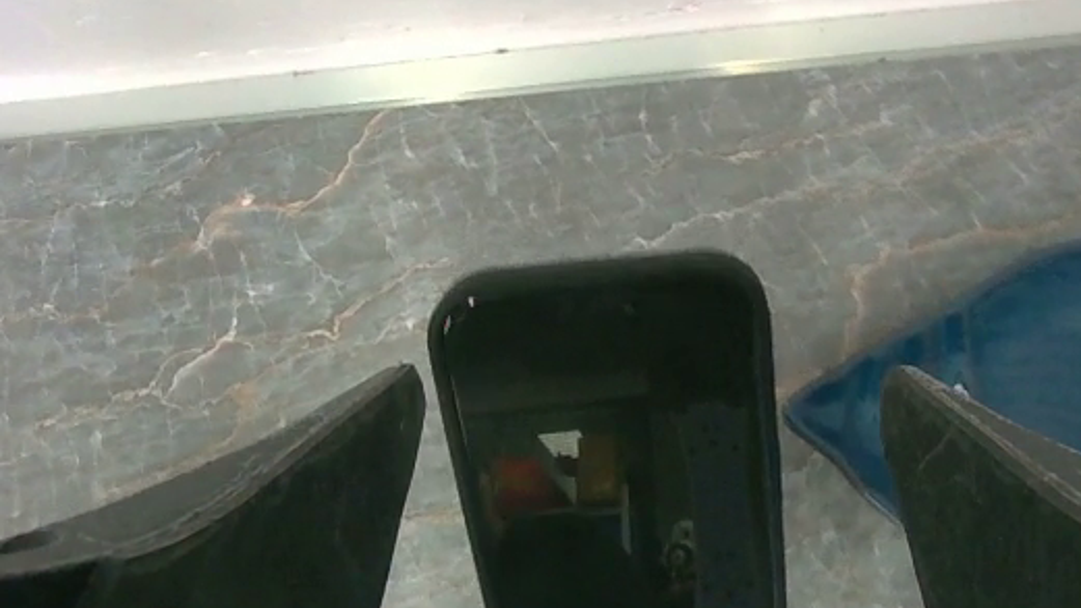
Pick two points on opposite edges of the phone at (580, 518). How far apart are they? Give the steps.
Physical size ≈ 7.4 cm
Edges: (468, 526), (779, 506)
Size in the image = sqrt((779 - 468)^2 + (526 - 506)^2) = 312 px
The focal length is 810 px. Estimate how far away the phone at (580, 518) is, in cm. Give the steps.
Distance = focal length * physical size / size in the image = 810 * 7.4 / 312 = 19.2 cm
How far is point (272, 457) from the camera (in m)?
0.102
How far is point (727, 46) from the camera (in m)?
0.391
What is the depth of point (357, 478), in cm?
11.9
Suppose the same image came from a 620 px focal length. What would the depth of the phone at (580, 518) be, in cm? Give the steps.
Distance = focal length * physical size / size in the image = 620 * 7.4 / 312 = 14.7 cm
